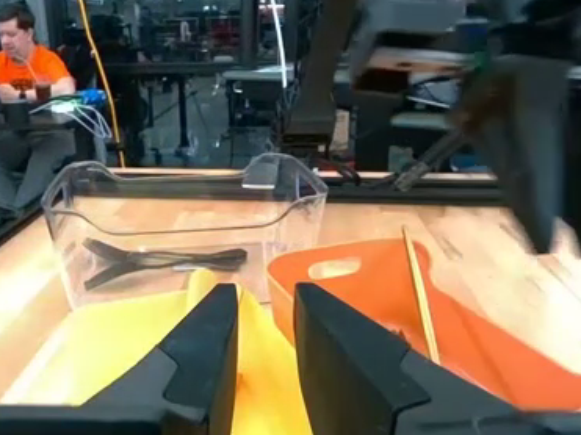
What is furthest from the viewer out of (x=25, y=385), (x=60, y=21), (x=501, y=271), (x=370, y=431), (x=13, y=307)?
(x=60, y=21)

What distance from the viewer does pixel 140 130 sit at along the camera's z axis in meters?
3.400

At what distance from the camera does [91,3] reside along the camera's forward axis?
315.4 centimetres

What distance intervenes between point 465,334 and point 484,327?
0.057 feet

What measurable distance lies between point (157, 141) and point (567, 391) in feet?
11.031

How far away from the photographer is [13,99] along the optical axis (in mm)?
2049

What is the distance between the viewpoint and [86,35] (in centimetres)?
298.7

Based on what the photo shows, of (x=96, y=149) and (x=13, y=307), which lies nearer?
(x=13, y=307)

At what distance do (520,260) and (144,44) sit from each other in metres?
3.211

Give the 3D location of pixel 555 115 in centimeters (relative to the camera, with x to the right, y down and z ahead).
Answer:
(10.7, -4.2, 22.6)

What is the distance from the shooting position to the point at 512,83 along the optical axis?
0.225 m

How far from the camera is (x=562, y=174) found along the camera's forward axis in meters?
0.259

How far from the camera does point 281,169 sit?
2.435 feet

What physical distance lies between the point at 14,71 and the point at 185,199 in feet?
6.623

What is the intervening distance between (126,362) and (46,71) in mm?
2373

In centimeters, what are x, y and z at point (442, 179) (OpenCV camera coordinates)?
(23.1, -6.0, 83.0)

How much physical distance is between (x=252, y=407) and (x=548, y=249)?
0.681ft

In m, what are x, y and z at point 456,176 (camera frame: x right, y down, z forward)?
(0.258, -0.066, 0.850)

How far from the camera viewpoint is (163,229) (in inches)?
25.44

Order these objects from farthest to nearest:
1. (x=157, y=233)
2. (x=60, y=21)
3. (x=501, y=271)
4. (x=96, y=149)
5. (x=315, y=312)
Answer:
1. (x=60, y=21)
2. (x=96, y=149)
3. (x=157, y=233)
4. (x=501, y=271)
5. (x=315, y=312)

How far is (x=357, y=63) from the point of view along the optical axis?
0.791 ft

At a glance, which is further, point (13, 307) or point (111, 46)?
point (111, 46)

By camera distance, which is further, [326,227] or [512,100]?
[326,227]
